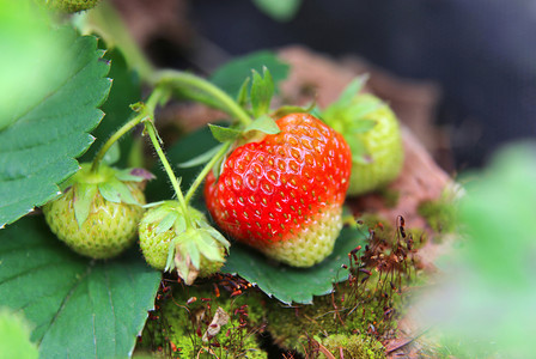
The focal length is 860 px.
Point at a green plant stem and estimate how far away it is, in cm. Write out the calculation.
Pixel: (205, 89)
Opposite edges: (160, 71), (250, 117)
Size in pixels = sqrt((250 - 160)**2 + (117 - 71)**2) = 101 px
Physical size ~ 2.4 cm
Depth = focal length * physical size / size in pixels = 860 * 2.4 / 101 = 20.4 cm
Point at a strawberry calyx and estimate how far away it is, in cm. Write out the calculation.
Pixel: (103, 187)
Opposite edges: (62, 192), (153, 176)
Size in pixels = sqrt((153 - 62)**2 + (192 - 176)**2) = 92 px
Physical size ~ 1.9 cm
Depth = focal length * physical size / size in pixels = 860 * 1.9 / 92 = 17.8 cm
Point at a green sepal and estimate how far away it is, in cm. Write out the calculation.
Pixel: (261, 92)
Opposite edges: (259, 116), (263, 67)
Size in pixels = sqrt((263 - 259)**2 + (116 - 67)**2) = 49 px
Physical size ~ 1.1 cm
Depth = focal length * physical size / size in pixels = 860 * 1.1 / 49 = 19.3 cm
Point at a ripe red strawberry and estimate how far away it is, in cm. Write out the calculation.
Pixel: (285, 190)
Opposite edges: (243, 242), (334, 131)
Size in pixels = sqrt((334 - 243)**2 + (242 - 131)**2) = 144 px
Physical size ~ 3.0 cm
Depth = focal length * physical size / size in pixels = 860 * 3.0 / 144 = 17.9 cm
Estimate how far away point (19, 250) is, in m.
0.182
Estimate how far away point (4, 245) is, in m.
0.181
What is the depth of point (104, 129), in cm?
20.1
